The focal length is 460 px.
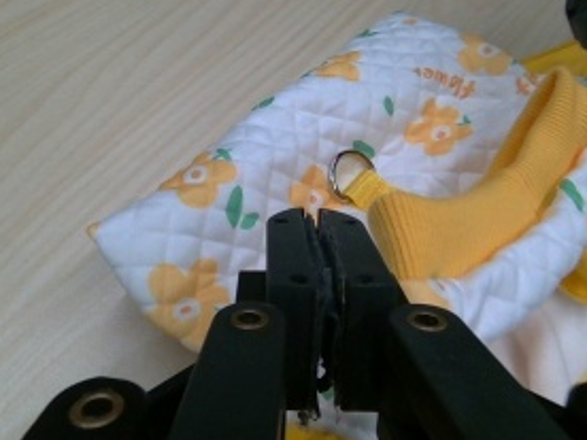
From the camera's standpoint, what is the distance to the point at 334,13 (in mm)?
270

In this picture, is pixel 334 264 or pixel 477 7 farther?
pixel 477 7

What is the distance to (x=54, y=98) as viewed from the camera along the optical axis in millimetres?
213

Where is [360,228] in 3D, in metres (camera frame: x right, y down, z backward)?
(0.014, 0.002, -0.098)

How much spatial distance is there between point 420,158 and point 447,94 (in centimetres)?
3.3

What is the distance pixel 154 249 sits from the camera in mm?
145

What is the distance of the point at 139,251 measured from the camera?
0.470 feet

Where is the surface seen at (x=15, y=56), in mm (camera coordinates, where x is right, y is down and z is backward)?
(-138, -82, -223)

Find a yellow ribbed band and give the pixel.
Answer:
(502, 188)

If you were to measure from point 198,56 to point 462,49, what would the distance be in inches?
5.09

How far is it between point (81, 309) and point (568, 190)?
6.89 inches

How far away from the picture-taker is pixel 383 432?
0.251 ft

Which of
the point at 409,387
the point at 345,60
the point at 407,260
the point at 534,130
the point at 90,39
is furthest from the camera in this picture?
the point at 90,39

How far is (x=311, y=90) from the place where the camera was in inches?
7.54

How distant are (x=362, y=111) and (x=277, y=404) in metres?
0.157

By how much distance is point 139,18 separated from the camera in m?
0.248

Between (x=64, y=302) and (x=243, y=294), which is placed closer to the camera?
(x=243, y=294)

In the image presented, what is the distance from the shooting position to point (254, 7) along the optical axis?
0.264 m
